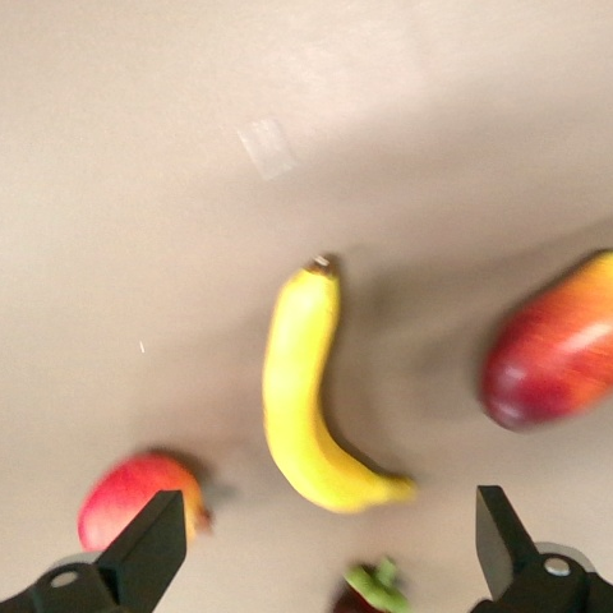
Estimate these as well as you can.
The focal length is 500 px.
Work out how far the gripper fingertips are from the banana at pixel x=304, y=396. (Unit: centimetres) A rough figure will do. Tell me briefly.
Answer:
Approximately 14 cm.
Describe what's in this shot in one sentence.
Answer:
A yellow banana lies on a plain beige-grey surface with red-and-yellow fruits on either side, a dark red item with a green top at the bottom edge, and two black gripper fingers in the lower corners.
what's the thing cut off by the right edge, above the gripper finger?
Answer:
a red and yellow fruit, looks like a mango
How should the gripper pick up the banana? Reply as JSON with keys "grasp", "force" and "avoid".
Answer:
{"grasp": "across the narrow width near the middle", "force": "gentle", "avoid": "squeezing hard or pulling by the tip"}
